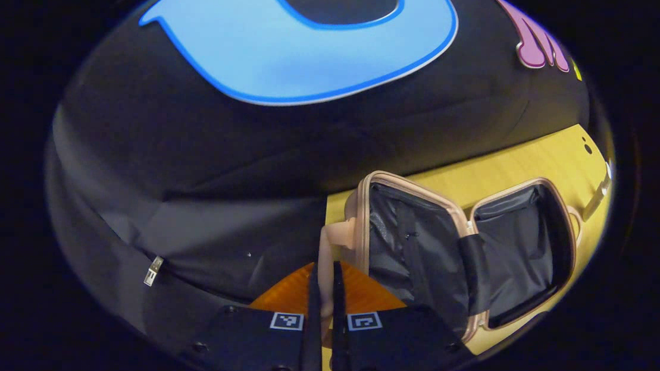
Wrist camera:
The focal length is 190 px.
(1) Which one's further back, the surface at (456, 58) or the surface at (359, 159)?
Solution: the surface at (359, 159)
(2) Looking at this photo, what's the depth of the suitcase @ (406, 189)?
Solution: roughly 215 mm
(3) In the actual world, the suitcase @ (406, 189) is how far from the surface at (303, 129)?
Solution: roughly 150 mm
(4) How far is the surface at (303, 129) from where the picture was taken?
Solution: roughly 226 mm
(5) Report the depth difference of the surface at (260, 176) with respect to the surface at (373, 110).
Solution: roughly 112 mm
(6) What distance separates the surface at (478, 108) from the camera?
Solution: roughly 203 mm
(7) What's the distance to the surface at (239, 187) from the camera position?
Solution: roughly 340 mm
